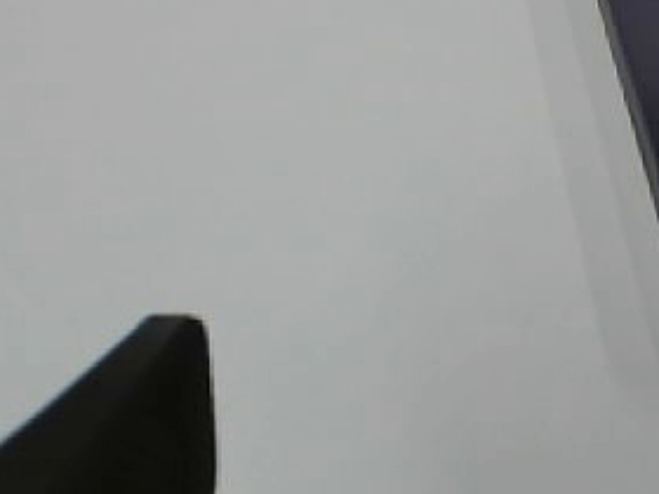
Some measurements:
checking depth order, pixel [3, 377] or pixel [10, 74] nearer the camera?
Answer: Going with pixel [3, 377].
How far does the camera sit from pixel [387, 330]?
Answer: It's roughly 16.0 in from the lens.
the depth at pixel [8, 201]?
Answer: The camera is 18.4 in from pixel [8, 201].
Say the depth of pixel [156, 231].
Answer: I'd estimate 17.6 in.
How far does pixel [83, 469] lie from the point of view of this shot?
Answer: About 3.6 in from the camera.
